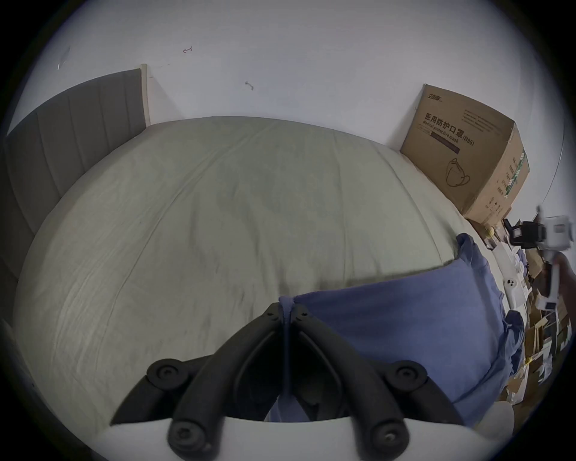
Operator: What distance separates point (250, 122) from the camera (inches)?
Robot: around 24.1in
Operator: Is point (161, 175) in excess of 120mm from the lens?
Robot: yep
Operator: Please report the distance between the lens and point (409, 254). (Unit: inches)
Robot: around 9.4in
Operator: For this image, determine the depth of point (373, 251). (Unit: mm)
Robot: around 228mm
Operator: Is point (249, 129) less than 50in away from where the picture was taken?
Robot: yep
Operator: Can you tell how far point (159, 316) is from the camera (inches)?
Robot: around 5.0in
